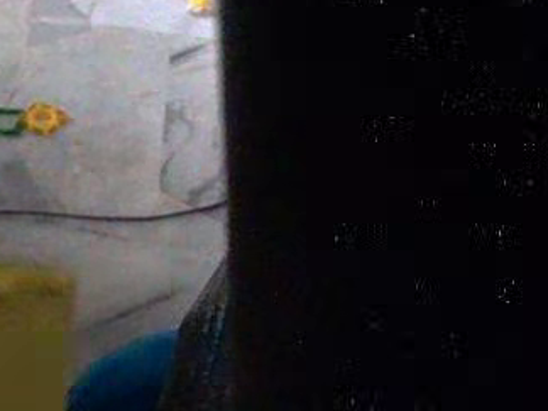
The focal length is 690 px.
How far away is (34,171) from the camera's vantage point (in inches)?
46.81

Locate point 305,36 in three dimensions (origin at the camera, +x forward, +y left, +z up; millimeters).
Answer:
(48, -2, 12)

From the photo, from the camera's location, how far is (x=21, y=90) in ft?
4.389

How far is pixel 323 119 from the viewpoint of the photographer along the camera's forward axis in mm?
50

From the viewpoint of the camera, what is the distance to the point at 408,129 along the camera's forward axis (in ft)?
0.164

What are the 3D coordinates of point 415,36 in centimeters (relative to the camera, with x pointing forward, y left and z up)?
(4.7, -1.0, 1.2)

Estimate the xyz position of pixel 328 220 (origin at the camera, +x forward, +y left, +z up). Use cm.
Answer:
(5.3, -0.4, -0.1)

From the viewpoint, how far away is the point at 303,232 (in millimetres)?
54

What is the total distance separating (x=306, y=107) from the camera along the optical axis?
5.0cm

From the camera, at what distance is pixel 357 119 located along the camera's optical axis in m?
0.050

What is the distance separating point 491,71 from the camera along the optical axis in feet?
0.157

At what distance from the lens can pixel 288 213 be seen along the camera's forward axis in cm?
5.3
